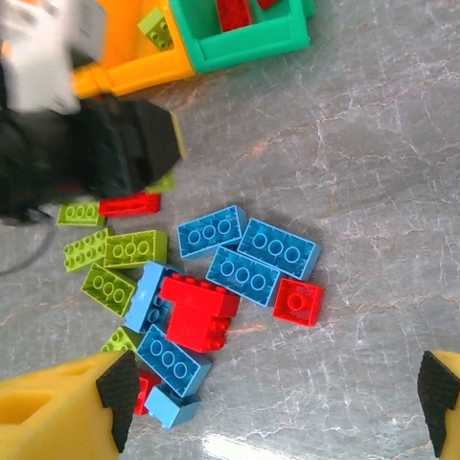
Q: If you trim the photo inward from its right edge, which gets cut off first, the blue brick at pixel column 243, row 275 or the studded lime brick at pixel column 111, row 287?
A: the blue brick
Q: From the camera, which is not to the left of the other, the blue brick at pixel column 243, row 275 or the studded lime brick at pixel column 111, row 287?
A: the blue brick
